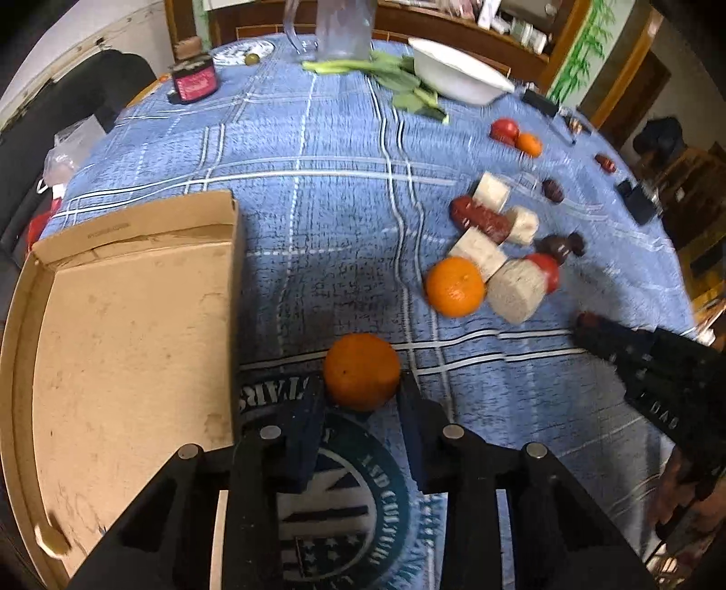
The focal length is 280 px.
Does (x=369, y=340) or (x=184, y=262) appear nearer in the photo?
(x=369, y=340)

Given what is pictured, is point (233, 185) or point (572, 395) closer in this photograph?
point (572, 395)

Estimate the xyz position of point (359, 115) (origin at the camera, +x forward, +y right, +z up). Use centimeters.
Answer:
(22.3, -0.3, 18.2)

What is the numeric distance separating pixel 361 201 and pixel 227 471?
0.172 metres

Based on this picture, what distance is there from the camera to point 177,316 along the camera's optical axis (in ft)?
0.437

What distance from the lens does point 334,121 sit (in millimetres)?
214

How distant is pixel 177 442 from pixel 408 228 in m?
0.187

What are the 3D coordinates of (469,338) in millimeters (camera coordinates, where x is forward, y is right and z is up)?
(152, 62, -19)

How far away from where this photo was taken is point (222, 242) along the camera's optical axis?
15.4 cm

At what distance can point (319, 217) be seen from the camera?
0.172 metres

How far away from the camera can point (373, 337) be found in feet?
0.402

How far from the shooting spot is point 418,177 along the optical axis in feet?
0.652

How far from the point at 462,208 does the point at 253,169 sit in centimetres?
15.6

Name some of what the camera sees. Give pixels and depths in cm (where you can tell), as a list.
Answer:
- dark sofa (58, 123)
- cardboard tray (126, 327): 12.4 cm
- orange mandarin (361, 371): 10.9 cm

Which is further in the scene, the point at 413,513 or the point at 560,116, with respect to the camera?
the point at 560,116

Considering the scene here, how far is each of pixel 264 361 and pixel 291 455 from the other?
7.0 centimetres

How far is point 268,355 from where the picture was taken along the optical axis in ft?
0.441

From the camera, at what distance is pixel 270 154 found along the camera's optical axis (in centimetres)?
19.3
